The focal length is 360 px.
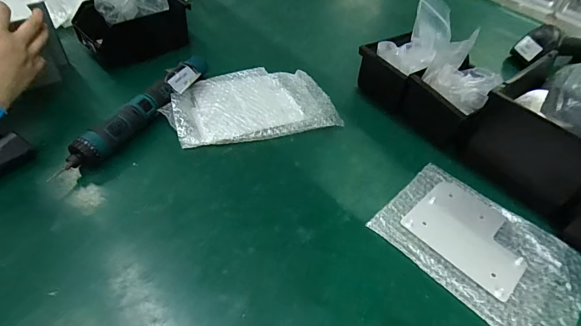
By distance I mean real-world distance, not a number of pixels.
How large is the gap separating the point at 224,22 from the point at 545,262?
2.302 feet

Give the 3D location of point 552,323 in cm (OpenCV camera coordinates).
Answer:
(26.9, 16.5, 36.4)

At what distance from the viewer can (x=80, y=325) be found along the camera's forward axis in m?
0.33

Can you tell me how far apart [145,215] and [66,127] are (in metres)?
0.23

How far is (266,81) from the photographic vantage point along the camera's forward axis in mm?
609

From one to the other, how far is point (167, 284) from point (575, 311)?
1.416 ft

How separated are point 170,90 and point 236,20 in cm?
32.6

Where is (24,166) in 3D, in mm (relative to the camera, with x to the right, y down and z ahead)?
(-337, 4, 450)

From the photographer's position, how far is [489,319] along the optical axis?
14.27 inches

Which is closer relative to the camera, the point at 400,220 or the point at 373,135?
the point at 400,220

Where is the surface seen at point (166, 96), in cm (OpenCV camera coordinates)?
(-18.6, -10.0, 53.3)

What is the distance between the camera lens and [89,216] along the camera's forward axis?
0.42 meters

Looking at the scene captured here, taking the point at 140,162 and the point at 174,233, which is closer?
the point at 174,233

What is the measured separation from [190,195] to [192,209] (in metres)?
0.02

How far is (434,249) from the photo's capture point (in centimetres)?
41.6

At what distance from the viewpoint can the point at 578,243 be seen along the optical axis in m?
0.42

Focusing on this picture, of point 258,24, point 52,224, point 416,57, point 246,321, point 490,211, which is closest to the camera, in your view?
point 246,321

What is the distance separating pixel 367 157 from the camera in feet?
1.74

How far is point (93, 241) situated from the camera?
40.3cm

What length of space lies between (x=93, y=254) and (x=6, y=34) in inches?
12.38

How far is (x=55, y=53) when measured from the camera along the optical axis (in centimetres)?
56.5

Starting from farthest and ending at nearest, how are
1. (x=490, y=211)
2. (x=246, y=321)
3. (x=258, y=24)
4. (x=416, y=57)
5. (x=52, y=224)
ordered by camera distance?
(x=258, y=24)
(x=416, y=57)
(x=490, y=211)
(x=52, y=224)
(x=246, y=321)

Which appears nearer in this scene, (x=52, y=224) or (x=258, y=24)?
(x=52, y=224)
